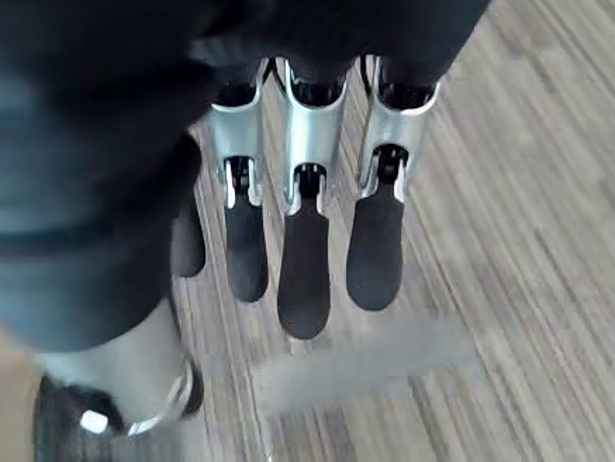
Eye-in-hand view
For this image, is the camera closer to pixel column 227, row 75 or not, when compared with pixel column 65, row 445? yes
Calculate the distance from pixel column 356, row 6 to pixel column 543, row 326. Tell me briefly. I'd say 651 mm.
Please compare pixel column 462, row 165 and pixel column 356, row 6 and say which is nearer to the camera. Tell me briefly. Pixel column 356, row 6.
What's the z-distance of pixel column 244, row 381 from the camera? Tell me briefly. That's 600 mm.
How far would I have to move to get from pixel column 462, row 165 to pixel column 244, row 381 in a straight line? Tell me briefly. Looks like 479 mm.
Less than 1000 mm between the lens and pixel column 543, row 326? yes
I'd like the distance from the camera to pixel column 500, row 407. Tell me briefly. 578 mm from the camera.
